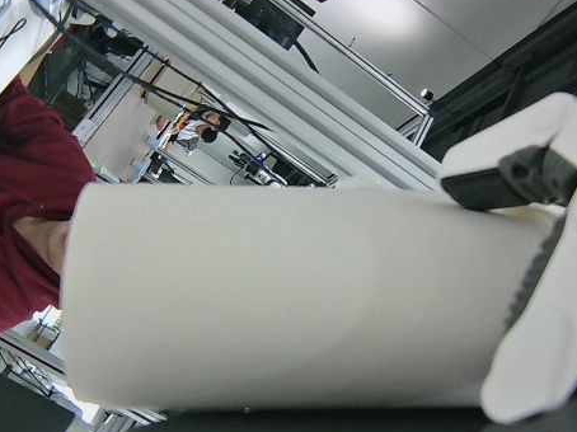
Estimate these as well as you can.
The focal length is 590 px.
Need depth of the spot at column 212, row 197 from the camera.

4.8in

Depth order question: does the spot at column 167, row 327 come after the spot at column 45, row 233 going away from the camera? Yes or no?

No

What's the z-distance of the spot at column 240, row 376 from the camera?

4.3in

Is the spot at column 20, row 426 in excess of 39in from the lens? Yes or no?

No

